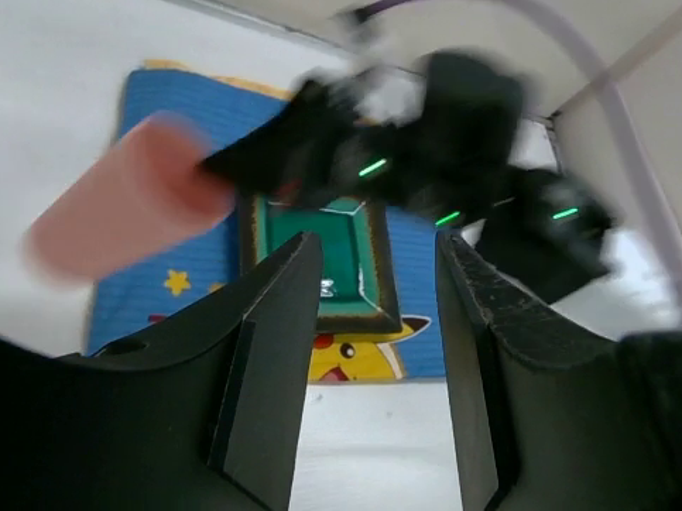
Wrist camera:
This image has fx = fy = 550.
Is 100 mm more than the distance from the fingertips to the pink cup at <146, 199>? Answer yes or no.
No
